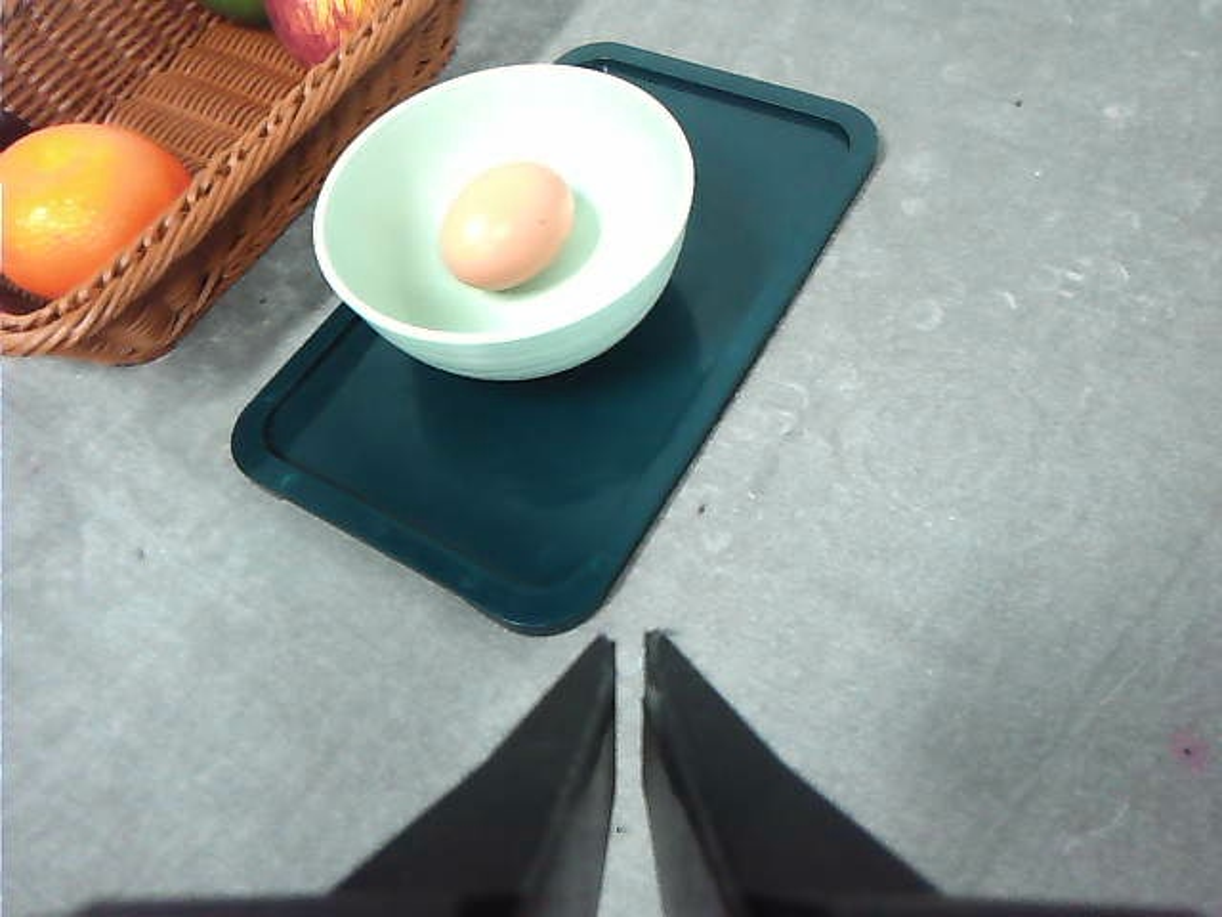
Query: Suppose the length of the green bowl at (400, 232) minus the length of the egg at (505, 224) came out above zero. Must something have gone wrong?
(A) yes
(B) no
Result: B
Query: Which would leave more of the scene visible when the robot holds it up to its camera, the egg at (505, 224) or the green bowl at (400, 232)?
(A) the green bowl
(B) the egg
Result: B
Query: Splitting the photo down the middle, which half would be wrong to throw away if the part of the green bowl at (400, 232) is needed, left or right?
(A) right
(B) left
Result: B
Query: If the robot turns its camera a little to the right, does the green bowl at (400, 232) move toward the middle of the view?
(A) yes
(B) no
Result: B
